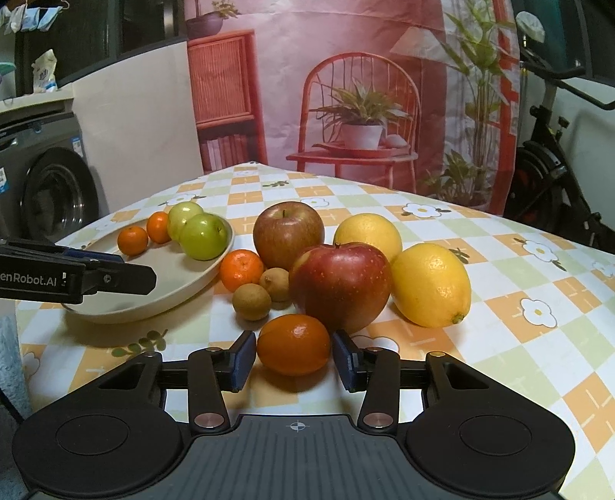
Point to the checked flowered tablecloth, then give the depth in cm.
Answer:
(519, 346), 15.6 cm

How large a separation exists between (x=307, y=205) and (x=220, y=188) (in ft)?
1.019

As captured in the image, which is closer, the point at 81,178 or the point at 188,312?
the point at 188,312

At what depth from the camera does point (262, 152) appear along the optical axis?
2.791ft

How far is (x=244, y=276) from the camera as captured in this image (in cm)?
21.9

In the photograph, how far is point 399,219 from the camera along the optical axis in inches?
13.66

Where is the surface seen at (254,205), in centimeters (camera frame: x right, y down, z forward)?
(-5.9, -9.2, 41.1)

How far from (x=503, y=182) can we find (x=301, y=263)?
123.2 centimetres

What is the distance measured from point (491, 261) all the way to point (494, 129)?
97.4cm

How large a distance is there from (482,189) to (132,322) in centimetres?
123.6

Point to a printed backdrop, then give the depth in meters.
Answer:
(346,96), 0.773 meters

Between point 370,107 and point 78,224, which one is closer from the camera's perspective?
point 370,107

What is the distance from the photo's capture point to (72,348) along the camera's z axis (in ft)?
0.598

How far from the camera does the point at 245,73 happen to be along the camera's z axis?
0.705 meters

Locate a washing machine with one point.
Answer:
(50,192)

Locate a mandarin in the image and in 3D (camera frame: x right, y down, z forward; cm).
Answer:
[241,269], at (-4.1, 0.1, 22.0)

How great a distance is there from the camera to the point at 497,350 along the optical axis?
15.9 cm

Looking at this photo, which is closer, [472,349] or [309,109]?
[472,349]

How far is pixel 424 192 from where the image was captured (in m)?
0.971

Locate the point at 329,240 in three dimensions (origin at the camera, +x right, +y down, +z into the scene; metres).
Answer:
(0.038, -0.030, 0.307)

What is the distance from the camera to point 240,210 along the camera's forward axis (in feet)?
1.305
